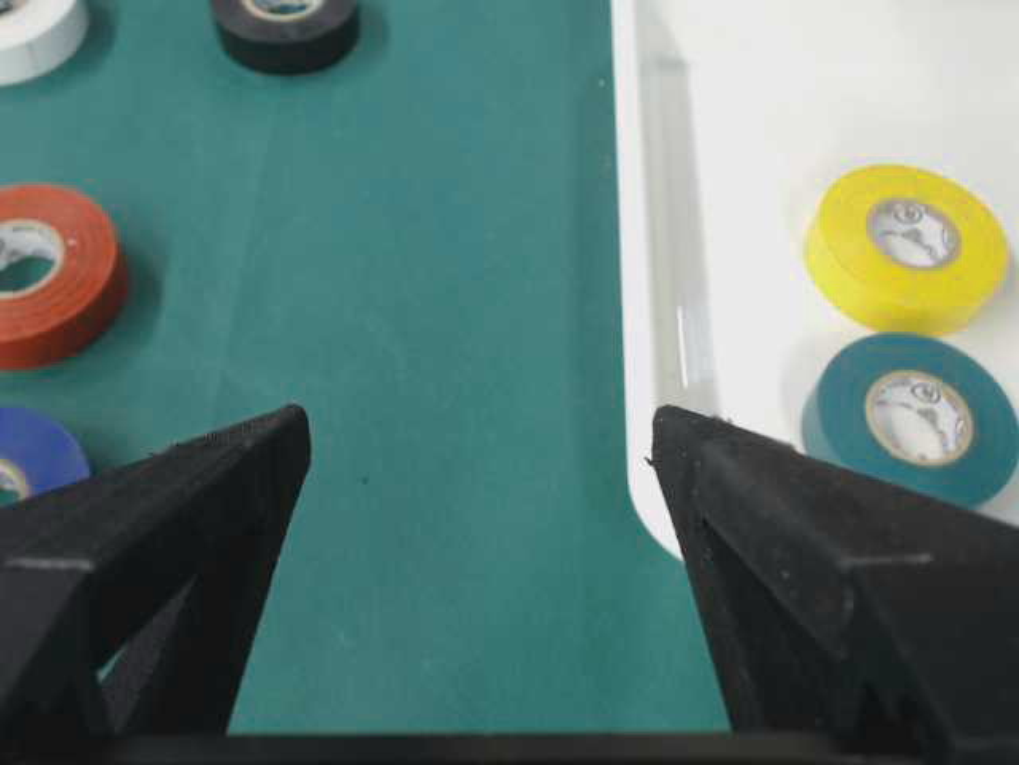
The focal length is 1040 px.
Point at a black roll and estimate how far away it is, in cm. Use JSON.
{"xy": [271, 35], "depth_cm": 44.6}
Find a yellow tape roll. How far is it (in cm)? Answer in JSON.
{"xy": [908, 251], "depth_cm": 40.6}
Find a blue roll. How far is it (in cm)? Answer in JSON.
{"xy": [903, 410], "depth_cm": 36.7}
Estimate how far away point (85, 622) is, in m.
0.088
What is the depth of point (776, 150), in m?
0.449
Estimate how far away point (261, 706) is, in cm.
30.9
